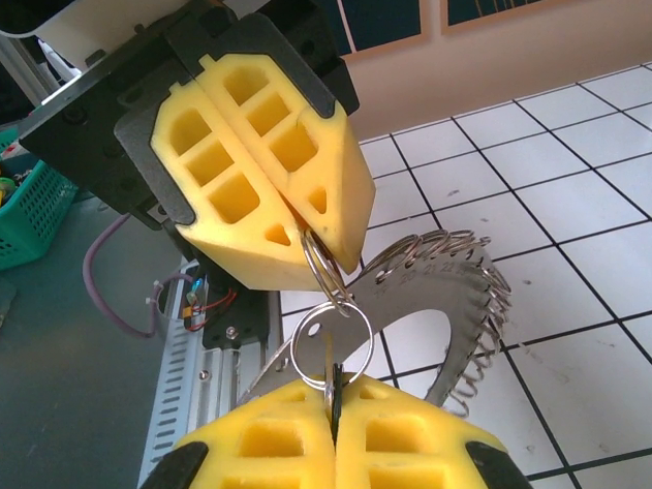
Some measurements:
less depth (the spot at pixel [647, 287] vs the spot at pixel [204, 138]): the spot at pixel [204, 138]
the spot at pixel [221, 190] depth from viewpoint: 10.0 cm
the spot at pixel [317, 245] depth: 9.5 cm
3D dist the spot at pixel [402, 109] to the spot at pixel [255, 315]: 45.2 cm
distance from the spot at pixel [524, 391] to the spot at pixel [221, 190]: 32.2 cm
